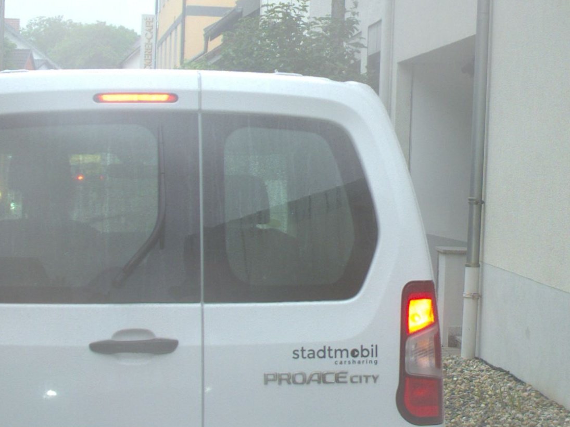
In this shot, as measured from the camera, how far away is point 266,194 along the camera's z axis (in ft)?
16.5

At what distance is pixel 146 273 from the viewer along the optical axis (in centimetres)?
498

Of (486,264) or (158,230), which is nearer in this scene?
(158,230)

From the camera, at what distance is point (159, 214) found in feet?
16.4

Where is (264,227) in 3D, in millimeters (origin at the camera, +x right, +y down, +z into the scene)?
(-57, 38, 5015)

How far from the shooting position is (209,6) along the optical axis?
54.1 m

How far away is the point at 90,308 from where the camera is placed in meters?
5.00

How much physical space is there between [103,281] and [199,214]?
1.07 ft

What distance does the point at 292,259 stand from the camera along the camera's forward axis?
5063 millimetres

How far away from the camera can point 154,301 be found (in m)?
4.98

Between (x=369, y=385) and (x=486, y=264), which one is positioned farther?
(x=486, y=264)

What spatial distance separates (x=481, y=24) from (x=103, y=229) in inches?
410

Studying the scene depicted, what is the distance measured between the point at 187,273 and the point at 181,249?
69 millimetres

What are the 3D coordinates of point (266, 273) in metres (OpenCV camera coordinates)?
(-0.05, 0.17, 5.02)

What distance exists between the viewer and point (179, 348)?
16.3 feet

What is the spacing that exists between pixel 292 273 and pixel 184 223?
0.34 m

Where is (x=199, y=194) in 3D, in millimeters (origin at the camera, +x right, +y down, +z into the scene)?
(-240, -53, 5022)

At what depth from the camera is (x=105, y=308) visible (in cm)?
503

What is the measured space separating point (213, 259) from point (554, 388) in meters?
7.05

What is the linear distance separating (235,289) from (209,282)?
8cm
